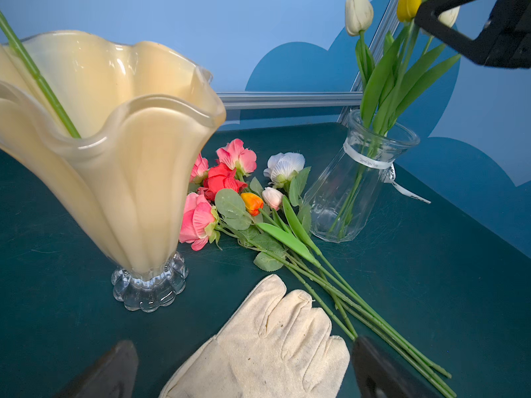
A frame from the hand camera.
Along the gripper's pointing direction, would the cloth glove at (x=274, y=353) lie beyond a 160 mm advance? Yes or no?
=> No
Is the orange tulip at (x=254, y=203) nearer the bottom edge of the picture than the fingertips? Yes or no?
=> No
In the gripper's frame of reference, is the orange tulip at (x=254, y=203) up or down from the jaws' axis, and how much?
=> Down: 6.2 cm
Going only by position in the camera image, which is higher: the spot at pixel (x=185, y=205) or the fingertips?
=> The spot at pixel (x=185, y=205)
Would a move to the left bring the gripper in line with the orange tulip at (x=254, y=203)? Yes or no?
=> No
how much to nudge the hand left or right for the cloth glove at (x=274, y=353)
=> Right: 3.2 cm
